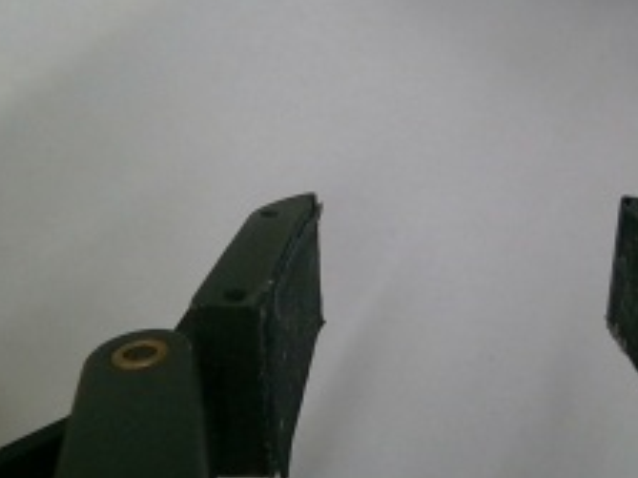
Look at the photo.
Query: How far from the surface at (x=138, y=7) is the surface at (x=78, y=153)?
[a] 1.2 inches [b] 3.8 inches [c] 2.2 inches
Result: [c] 2.2 inches
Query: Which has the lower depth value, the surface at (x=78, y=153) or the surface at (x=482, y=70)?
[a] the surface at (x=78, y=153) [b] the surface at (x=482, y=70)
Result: [a] the surface at (x=78, y=153)
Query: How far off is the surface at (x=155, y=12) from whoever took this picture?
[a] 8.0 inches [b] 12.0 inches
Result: [a] 8.0 inches
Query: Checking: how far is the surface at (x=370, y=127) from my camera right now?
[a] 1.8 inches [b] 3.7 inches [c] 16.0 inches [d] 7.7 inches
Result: [d] 7.7 inches
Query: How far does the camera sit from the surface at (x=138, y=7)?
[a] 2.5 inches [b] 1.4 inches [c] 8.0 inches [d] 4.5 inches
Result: [c] 8.0 inches
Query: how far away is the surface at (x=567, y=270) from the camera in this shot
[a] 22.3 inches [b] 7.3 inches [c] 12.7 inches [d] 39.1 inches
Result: [b] 7.3 inches
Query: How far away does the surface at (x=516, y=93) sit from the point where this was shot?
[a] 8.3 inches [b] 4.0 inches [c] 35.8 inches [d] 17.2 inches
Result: [a] 8.3 inches
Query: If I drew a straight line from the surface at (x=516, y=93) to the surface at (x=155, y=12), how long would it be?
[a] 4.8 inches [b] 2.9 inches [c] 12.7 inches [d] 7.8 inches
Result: [a] 4.8 inches
